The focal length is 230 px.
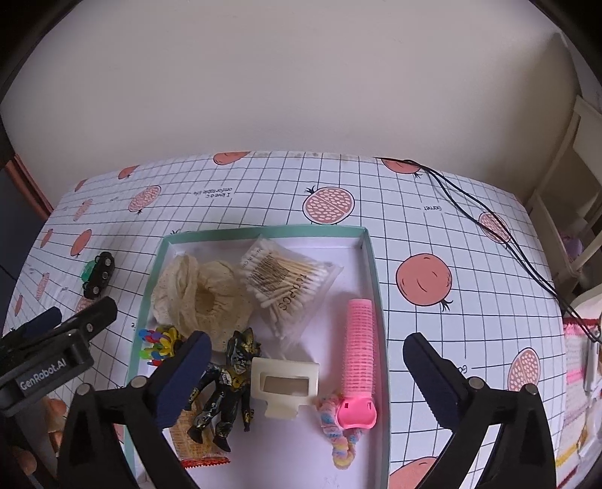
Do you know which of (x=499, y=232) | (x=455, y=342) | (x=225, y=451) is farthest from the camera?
(x=499, y=232)

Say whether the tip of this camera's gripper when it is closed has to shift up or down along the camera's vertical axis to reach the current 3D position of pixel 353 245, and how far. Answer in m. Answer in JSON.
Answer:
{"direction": "up", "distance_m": 0.051}

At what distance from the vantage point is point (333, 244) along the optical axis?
0.808 feet

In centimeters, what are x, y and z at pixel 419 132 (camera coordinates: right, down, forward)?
(20.0, -21.5, 31.5)

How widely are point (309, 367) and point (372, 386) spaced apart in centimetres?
5.3

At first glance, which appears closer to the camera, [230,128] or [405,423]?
[405,423]

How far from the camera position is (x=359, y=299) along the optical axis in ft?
0.64

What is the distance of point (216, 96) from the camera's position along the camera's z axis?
310 mm

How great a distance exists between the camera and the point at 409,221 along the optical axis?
26.5 cm

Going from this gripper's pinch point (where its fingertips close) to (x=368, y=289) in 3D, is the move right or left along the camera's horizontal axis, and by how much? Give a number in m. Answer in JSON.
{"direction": "right", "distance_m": 0.062}

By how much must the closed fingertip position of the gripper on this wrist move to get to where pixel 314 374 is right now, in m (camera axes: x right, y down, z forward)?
(0.008, 0.053, 0.034)

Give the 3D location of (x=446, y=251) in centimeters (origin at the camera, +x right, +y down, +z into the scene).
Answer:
(16.9, -0.8, 23.4)

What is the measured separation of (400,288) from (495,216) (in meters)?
0.21

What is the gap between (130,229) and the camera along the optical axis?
29.6 centimetres

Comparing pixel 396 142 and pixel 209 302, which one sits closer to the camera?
pixel 209 302

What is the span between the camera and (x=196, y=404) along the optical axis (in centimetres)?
14.8

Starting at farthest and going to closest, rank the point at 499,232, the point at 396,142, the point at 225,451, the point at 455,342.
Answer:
1. the point at 396,142
2. the point at 499,232
3. the point at 455,342
4. the point at 225,451

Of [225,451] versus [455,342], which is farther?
[455,342]

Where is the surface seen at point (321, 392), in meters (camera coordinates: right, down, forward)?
(0.016, 0.111, 0.168)

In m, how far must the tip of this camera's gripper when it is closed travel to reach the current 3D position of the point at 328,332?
0.08

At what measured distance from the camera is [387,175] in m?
0.32

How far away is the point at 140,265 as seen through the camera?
0.26m

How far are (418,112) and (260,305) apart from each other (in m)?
0.37

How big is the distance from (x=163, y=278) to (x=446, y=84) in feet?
1.59

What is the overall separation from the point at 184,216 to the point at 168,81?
265 mm

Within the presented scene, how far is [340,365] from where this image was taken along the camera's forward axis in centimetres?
18.0

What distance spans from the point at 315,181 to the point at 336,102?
0.14m
